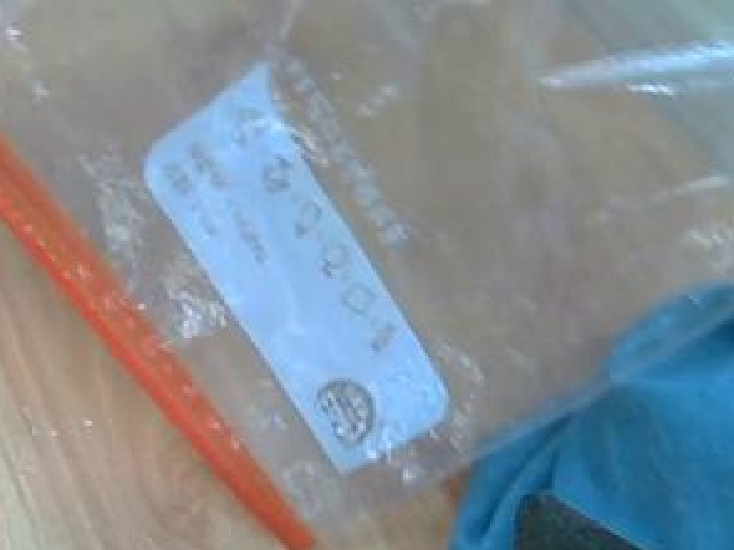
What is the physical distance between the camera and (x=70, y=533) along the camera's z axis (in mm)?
358

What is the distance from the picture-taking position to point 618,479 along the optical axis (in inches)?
13.06

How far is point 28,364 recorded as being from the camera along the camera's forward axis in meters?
0.390

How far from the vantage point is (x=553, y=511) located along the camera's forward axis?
135 mm

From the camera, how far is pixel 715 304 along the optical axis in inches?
13.55

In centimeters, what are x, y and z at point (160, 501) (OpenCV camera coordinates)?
(-8.2, 8.9, 37.1)

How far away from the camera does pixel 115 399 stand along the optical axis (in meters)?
0.390

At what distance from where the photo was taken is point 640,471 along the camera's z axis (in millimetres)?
319

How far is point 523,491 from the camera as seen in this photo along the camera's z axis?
35.7 centimetres

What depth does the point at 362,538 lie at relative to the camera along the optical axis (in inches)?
14.91
